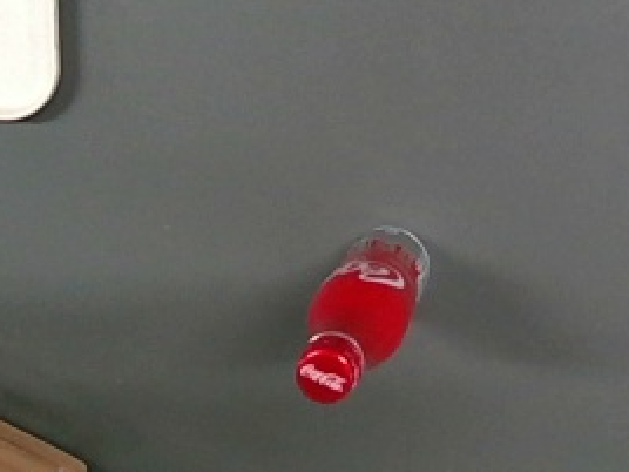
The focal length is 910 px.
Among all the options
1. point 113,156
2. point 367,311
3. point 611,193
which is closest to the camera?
point 367,311

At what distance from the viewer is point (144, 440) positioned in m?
0.658

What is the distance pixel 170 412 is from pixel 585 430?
0.282 metres

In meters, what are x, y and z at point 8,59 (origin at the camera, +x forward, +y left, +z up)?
(0.618, 0.192, 0.114)

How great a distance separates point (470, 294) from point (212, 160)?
188 mm

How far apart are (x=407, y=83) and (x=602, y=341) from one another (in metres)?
0.211

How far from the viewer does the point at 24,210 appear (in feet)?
2.096

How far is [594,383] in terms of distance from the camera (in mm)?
583

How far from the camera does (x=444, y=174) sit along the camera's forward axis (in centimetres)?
57.4

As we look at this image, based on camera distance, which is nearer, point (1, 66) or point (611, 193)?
point (611, 193)

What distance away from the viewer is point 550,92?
21.61 inches

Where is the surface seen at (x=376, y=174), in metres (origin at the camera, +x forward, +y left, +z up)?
(0.584, -0.041, 0.039)

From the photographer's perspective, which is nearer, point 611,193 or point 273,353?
point 611,193

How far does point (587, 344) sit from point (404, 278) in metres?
0.151

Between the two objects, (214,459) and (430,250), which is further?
(214,459)

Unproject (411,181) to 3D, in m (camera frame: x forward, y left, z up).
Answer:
(0.580, -0.063, 0.035)

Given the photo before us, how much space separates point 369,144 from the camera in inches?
22.85

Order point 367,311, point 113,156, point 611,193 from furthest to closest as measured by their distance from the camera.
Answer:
point 113,156
point 611,193
point 367,311

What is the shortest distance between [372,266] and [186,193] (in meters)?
0.161

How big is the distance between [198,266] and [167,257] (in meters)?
0.021

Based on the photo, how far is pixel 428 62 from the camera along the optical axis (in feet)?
1.841

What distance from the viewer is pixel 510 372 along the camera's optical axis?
593 millimetres

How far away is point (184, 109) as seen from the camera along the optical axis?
0.601 m
